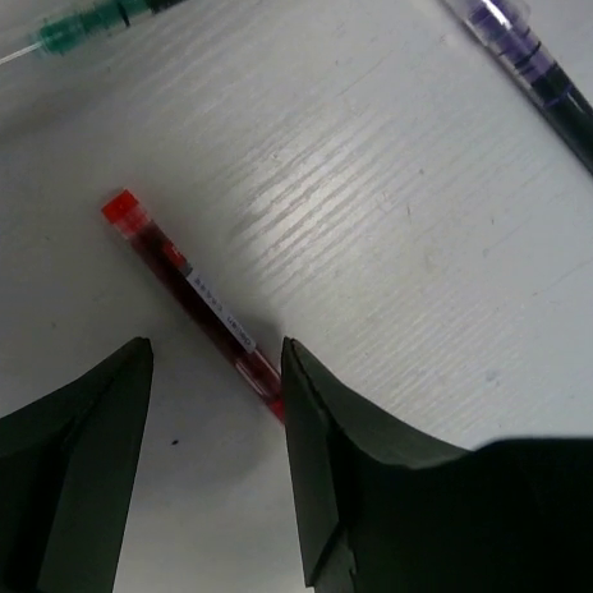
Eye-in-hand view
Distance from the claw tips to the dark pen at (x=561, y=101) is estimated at 125 millimetres.
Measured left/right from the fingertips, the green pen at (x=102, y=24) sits 27 millimetres to the left.
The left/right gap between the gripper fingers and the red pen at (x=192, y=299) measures 7 millimetres to the left.
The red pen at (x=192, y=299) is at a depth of 144 millimetres.
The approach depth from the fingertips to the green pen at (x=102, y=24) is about 48 millimetres.
